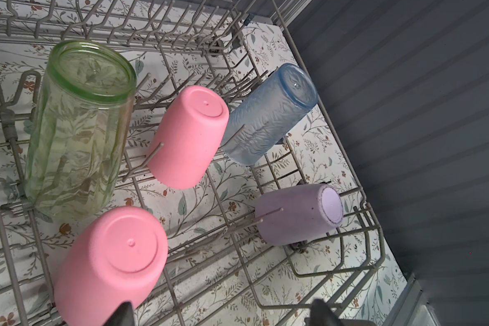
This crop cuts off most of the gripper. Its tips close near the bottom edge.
forward gripper travel left to the pink cup at x=112, y=267 (inches): 3.0
the pink cup at x=112, y=267 left/right from fingers (inches; use signs: + is right): -2.9
